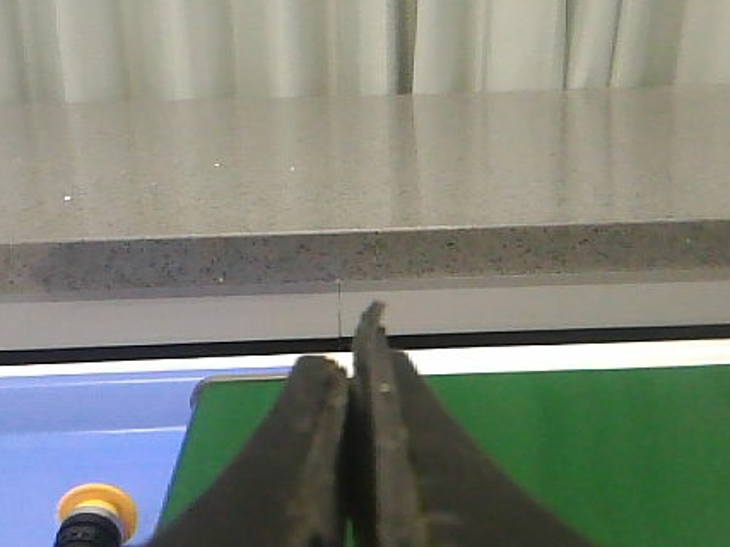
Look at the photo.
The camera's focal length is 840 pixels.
**Which side of the green conveyor belt near (623,458), right or left from the camera's view, can a gripper come in from sideways with no risk of bumping the button near (77,542)?**
Right

**If this photo is mirrored horizontally, which side of the button near (77,542) will the green conveyor belt near (623,458) be on, right or left?**
Left

